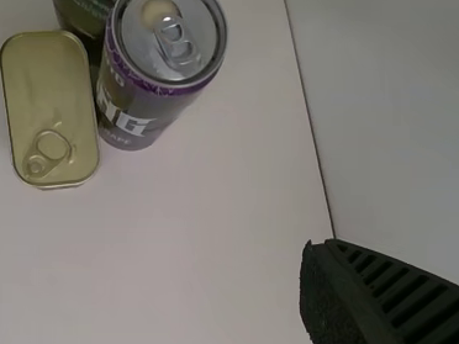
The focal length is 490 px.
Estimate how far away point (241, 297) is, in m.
0.38
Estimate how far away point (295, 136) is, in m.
0.40
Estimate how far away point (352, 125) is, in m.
0.35
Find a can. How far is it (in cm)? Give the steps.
Location: (165, 32)
Edge pixels: (104, 53), (217, 71)
Apparent size = sqrt((217 - 104)**2 + (71 - 53)**2) = 114 px
Physical size ~ 5.4 cm
Depth = focal length * physical size / apparent size = 490 * 5.4 / 114 = 23.2 cm
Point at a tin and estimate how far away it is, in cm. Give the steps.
Location: (51, 112)
Edge pixels: (40, 32), (60, 186)
Apparent size = sqrt((60 - 40)**2 + (186 - 32)**2) = 155 px
Physical size ~ 9.9 cm
Depth = focal length * physical size / apparent size = 490 * 9.9 / 155 = 31.3 cm
